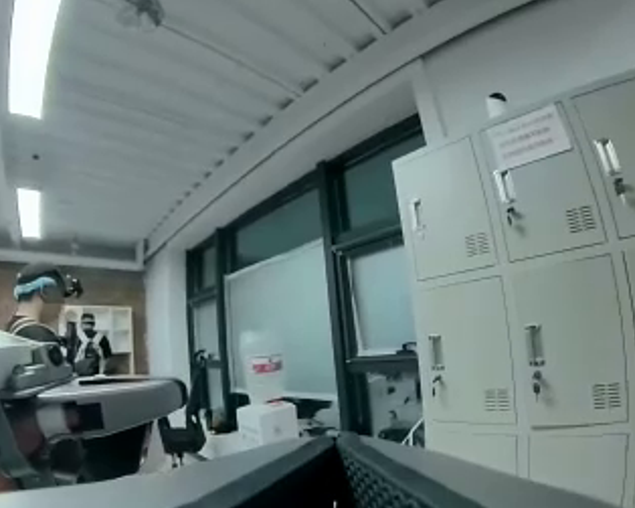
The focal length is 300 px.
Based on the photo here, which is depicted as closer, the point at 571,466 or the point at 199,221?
the point at 571,466

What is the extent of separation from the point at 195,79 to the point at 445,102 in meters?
1.529

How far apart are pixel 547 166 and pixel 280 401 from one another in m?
1.837

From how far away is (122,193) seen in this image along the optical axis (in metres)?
3.001

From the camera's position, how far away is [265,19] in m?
1.485

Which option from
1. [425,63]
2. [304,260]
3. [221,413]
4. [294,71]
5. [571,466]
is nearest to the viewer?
[571,466]

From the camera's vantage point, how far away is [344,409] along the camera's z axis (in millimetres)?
1883

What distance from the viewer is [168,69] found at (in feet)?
5.587

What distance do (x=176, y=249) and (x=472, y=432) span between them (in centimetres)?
406.5

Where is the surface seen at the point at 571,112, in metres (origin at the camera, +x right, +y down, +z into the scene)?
(0.689, -0.413, 0.666)

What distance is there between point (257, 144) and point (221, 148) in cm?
37.8

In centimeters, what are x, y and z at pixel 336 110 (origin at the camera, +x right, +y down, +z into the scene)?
(11.8, -94.9, 195.2)

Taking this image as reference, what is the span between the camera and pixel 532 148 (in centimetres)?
73.9

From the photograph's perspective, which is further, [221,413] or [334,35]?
[221,413]

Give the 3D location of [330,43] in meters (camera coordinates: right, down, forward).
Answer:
(0.064, -1.269, 1.687)

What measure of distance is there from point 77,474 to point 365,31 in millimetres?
2110

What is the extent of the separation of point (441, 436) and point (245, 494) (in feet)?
3.193

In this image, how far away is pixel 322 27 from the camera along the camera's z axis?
1571 millimetres

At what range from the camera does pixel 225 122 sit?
2.275 metres

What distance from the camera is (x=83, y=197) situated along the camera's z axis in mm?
2901

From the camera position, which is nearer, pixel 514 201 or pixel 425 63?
pixel 514 201

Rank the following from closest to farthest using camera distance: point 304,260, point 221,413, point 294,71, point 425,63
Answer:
1. point 425,63
2. point 294,71
3. point 304,260
4. point 221,413

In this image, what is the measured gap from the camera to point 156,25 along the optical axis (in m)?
1.115
